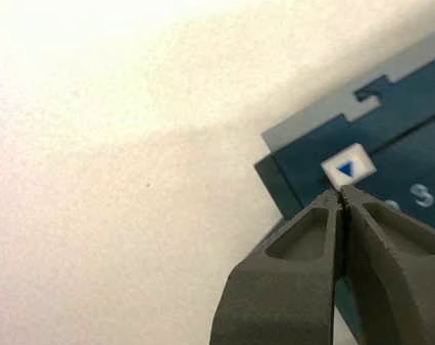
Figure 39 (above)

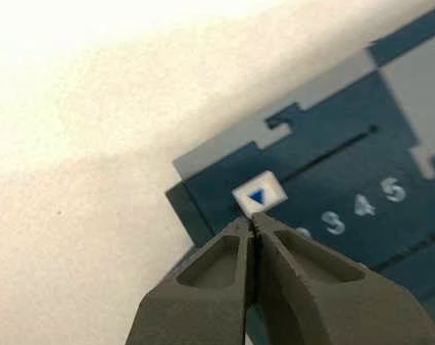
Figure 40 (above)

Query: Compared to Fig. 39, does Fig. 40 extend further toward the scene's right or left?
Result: right
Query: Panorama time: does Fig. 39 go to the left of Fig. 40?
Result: yes
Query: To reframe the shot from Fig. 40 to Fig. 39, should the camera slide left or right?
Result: left
